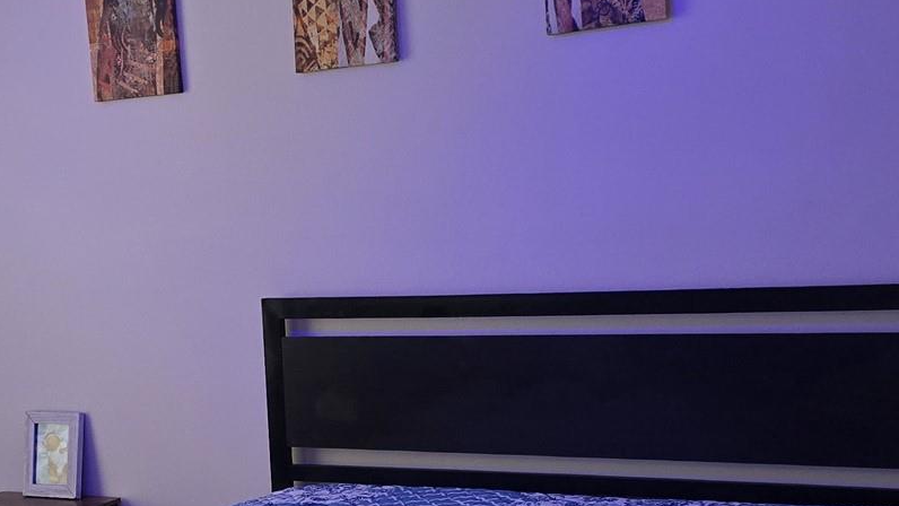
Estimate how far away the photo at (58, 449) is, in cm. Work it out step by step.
Opposite edges: (56, 411), (53, 498)
True size ~ 23.3 cm
Size in pixels = sqrt((56 - 53)**2 + (498 - 411)**2) = 87 px
Focal length ~ 1540 px
Depth = focal length * true size / size in pixels = 1540 * 23.3 / 87 = 412.4 cm
